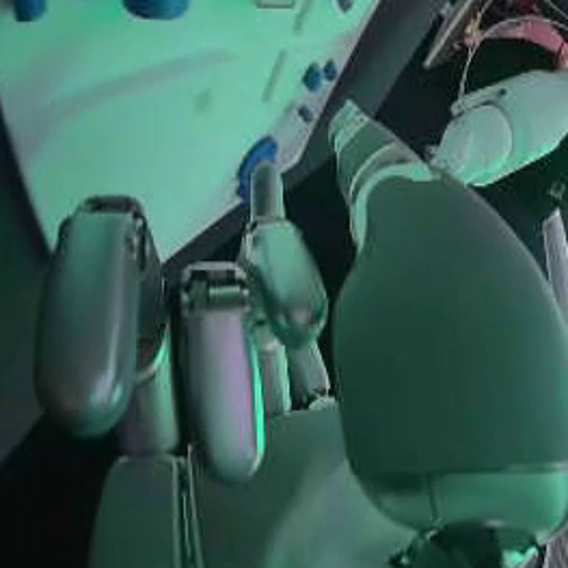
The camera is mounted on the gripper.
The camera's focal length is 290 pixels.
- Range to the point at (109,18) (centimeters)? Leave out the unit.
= 10.7
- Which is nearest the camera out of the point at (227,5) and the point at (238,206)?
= point at (227,5)
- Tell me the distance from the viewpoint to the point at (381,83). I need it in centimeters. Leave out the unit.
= 59.1
